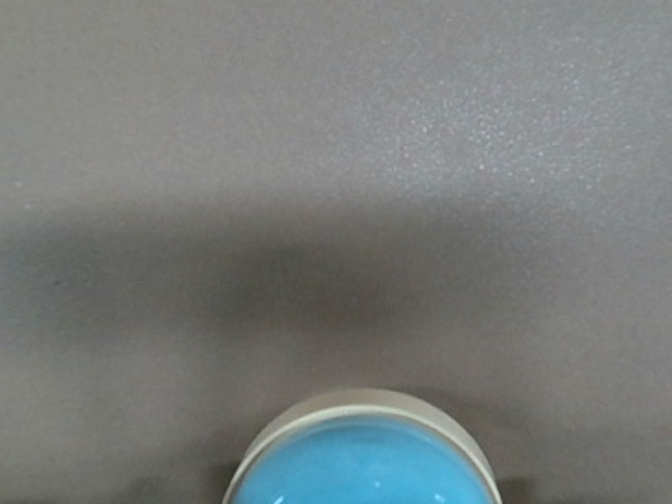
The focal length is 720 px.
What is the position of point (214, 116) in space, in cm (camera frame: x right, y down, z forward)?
(-2.6, -3.0, 15.9)

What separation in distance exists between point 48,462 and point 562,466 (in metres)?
0.117

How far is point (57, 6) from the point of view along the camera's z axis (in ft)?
0.525

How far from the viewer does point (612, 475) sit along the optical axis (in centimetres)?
15.7

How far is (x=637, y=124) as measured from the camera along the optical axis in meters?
0.152

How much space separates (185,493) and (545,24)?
13.3cm

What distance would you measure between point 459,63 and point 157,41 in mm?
66

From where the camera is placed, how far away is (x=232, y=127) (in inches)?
6.26

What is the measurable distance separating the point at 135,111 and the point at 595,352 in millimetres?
115

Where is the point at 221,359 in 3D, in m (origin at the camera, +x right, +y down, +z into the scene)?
(-0.025, 0.024, 0.162)

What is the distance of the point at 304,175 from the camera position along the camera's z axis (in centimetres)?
15.8

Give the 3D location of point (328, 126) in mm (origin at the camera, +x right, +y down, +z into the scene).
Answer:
(-1, -28, 157)

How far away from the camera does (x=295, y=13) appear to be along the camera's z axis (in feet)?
0.513

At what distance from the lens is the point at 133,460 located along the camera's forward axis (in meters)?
0.165

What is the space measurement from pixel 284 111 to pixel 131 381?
70 millimetres

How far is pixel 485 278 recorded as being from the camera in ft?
0.515

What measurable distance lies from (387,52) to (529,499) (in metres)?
0.106

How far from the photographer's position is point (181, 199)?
16.1cm
